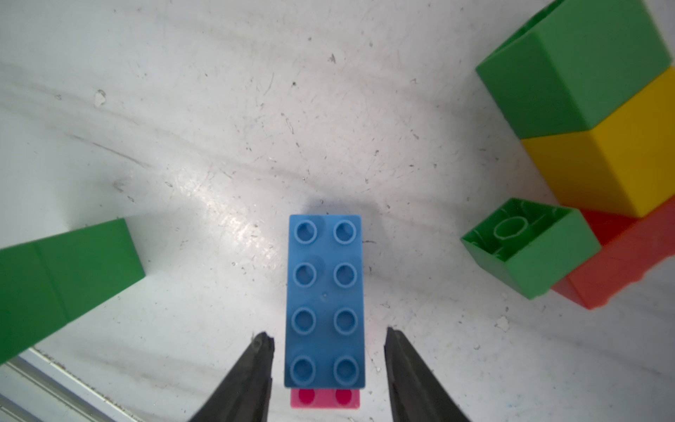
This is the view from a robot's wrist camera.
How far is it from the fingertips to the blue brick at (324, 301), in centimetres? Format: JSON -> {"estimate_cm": 1.8}
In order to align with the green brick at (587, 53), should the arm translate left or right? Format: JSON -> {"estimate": "right"}
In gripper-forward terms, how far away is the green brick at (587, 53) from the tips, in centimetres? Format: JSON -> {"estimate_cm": 3.1}
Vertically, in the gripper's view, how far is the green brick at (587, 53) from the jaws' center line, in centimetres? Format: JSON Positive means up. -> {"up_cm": 9.7}
